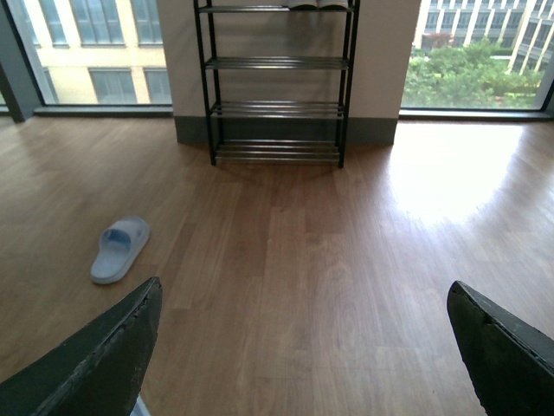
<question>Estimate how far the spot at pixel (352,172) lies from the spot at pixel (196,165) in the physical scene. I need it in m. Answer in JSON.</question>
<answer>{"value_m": 0.59}</answer>
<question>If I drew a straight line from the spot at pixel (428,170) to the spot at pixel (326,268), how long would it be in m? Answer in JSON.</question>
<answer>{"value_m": 0.70}</answer>
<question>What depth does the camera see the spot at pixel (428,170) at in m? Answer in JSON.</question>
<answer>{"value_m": 1.29}</answer>
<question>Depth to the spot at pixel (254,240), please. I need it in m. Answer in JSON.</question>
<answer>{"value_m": 0.94}</answer>
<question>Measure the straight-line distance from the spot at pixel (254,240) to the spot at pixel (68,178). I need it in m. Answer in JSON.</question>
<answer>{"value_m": 0.79}</answer>
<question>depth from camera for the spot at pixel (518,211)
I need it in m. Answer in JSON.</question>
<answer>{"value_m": 1.05}</answer>
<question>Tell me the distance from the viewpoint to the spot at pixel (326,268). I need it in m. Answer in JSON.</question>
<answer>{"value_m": 0.84}</answer>
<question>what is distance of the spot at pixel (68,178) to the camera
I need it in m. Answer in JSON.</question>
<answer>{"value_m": 1.24}</answer>
